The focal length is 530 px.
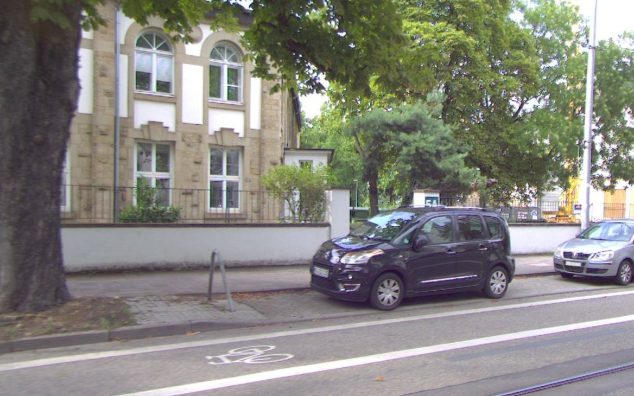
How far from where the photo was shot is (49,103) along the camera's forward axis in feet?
23.0

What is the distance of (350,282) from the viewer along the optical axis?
843cm

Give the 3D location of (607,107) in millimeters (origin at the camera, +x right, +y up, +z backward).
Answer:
(16983, 5078, -30550)

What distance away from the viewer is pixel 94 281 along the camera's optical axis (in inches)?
388

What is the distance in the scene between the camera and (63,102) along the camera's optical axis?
23.4 feet

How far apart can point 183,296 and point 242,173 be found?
35.4 ft

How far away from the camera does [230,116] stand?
19.0 meters

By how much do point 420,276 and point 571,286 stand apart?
394cm

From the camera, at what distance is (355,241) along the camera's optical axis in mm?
8766

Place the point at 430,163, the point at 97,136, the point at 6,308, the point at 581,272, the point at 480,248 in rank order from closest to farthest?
the point at 6,308
the point at 480,248
the point at 581,272
the point at 97,136
the point at 430,163

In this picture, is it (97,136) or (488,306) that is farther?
(97,136)

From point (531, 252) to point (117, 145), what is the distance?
13.4m

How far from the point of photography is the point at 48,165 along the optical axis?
713 cm

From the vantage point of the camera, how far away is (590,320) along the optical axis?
23.2 feet

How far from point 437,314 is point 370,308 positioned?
114 centimetres

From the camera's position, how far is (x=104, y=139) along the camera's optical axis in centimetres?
1691

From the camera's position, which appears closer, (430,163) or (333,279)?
(333,279)

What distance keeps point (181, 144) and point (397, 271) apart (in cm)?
1141

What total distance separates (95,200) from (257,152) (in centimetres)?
558

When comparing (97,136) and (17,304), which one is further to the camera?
(97,136)

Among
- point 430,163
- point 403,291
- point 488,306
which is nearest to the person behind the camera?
point 488,306

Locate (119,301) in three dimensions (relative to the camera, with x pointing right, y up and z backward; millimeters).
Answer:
(-2758, -1400, -7586)

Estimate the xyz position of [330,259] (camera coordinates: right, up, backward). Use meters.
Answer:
(0.23, -0.96, -8.63)
